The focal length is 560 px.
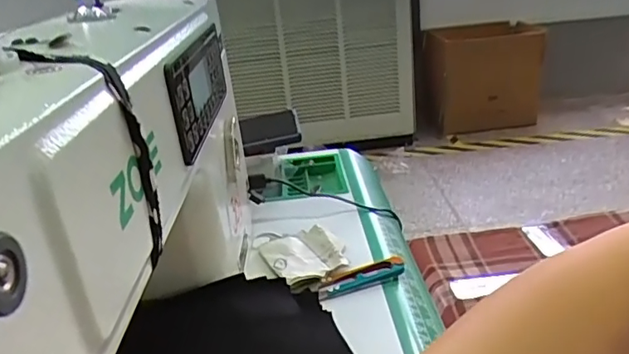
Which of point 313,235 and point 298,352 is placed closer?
point 298,352

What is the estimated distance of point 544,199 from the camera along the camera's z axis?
104.51 inches

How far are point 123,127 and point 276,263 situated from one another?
11.08 inches

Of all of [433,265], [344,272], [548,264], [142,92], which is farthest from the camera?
[433,265]

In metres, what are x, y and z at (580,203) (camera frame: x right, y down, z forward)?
(1.235, 0.121, 2.590)

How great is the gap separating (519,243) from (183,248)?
877 millimetres

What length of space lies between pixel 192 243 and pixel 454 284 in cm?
67.9

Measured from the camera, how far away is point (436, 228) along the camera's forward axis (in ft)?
8.654

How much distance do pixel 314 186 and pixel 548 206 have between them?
87.60 inches

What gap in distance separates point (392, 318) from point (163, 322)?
6.68 inches

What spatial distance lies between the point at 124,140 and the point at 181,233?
0.460 feet

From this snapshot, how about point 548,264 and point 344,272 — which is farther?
point 344,272

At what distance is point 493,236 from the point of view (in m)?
1.119

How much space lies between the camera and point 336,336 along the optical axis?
34.9cm

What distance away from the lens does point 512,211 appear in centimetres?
262.7

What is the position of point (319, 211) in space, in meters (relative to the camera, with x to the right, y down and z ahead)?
(0.005, 0.035, 0.563)

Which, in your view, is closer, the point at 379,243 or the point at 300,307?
the point at 300,307

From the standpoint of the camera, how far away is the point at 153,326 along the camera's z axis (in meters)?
0.318

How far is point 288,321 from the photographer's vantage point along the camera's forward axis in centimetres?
33.9

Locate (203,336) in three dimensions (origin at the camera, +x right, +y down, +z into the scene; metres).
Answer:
(-0.063, 0.091, 0.319)

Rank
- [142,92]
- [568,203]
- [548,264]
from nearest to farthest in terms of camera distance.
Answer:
1. [142,92]
2. [548,264]
3. [568,203]

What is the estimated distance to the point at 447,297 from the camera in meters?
0.944

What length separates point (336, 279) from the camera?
44.4cm
